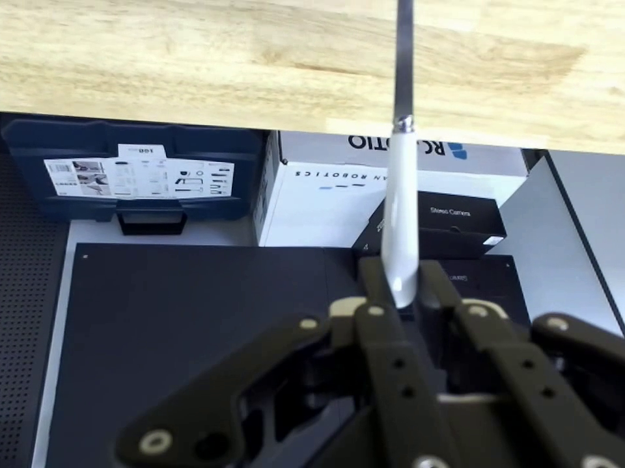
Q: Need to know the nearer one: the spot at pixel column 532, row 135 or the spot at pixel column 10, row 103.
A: spot at pixel column 10, row 103
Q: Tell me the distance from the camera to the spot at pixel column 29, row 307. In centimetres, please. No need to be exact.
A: 82
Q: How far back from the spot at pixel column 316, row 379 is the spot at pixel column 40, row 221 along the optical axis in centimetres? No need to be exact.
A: 78
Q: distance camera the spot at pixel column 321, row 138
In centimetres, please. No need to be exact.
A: 72
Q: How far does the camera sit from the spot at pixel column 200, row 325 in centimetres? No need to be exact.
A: 82
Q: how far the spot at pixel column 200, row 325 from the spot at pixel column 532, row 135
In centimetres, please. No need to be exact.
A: 59
